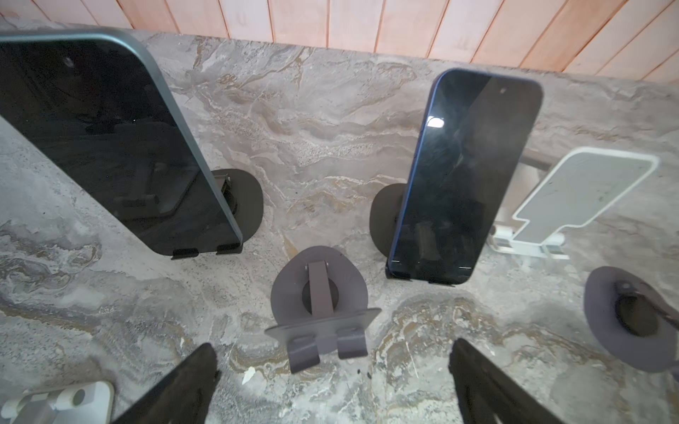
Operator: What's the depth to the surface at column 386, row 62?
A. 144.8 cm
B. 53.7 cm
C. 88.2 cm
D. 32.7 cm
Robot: D.
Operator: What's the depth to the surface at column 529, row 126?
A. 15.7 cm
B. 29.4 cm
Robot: A.
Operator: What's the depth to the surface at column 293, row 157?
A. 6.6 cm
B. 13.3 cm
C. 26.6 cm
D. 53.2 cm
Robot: C.
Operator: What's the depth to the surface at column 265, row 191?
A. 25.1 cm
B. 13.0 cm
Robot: A.
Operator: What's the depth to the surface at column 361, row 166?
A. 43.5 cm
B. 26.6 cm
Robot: B.
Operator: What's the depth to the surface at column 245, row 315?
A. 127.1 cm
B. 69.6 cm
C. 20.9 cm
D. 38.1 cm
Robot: C.
